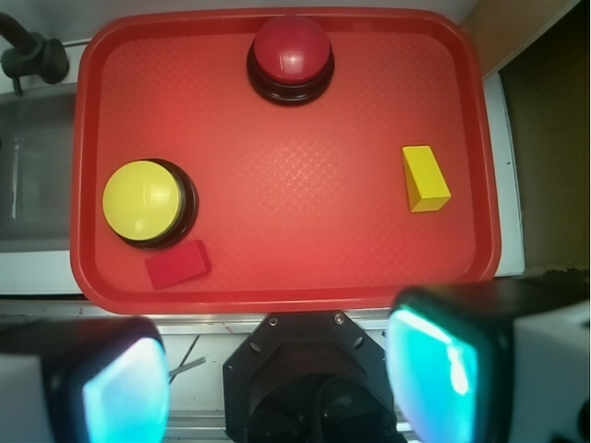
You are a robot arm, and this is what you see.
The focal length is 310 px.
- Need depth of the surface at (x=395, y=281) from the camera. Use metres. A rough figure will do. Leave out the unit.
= 0.31
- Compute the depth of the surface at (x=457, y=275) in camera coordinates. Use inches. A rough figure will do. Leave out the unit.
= 12
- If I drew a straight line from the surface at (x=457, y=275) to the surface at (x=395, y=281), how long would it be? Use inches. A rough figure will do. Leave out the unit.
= 3
